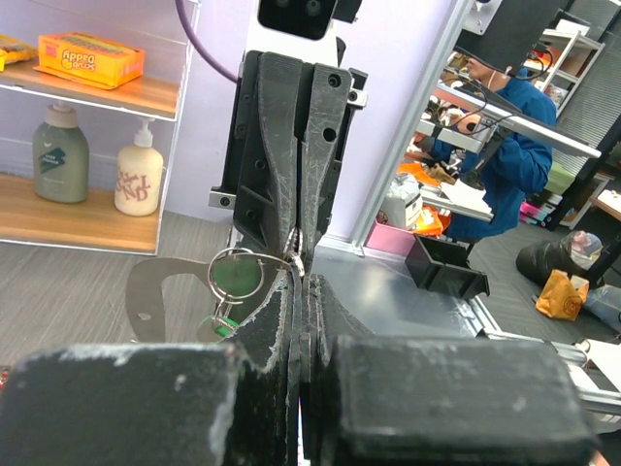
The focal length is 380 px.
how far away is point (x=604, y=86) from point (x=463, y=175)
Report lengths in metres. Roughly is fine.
3.86
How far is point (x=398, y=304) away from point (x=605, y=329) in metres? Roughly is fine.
2.91
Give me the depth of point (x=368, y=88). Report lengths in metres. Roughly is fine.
0.75
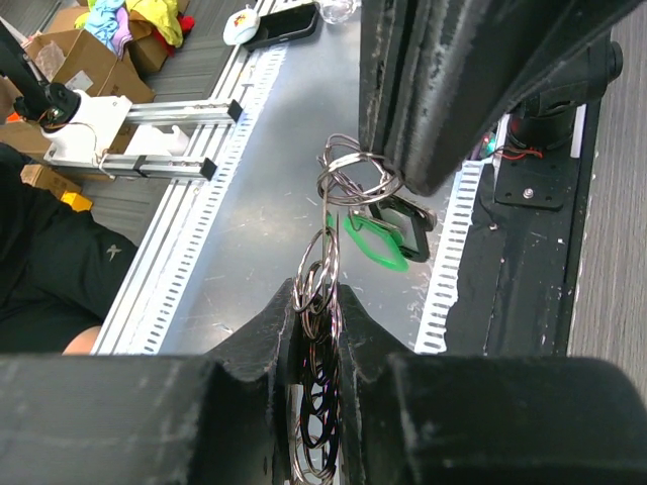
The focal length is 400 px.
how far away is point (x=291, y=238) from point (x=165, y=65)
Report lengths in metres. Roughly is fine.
2.31
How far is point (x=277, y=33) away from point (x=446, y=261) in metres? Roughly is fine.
0.52
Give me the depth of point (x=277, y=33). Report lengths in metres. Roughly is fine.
0.71
